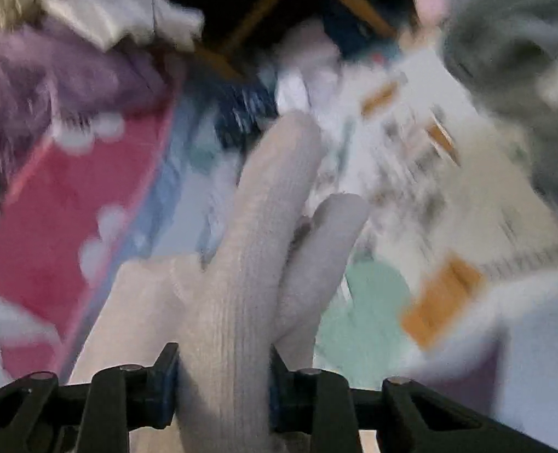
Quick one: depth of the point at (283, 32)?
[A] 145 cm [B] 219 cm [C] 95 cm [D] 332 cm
[C]
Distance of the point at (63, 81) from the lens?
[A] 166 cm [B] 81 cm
[B]
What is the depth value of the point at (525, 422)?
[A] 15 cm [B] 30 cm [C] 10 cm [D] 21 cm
[D]
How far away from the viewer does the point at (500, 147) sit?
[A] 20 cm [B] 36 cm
[B]
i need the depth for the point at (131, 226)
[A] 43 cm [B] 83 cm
[B]
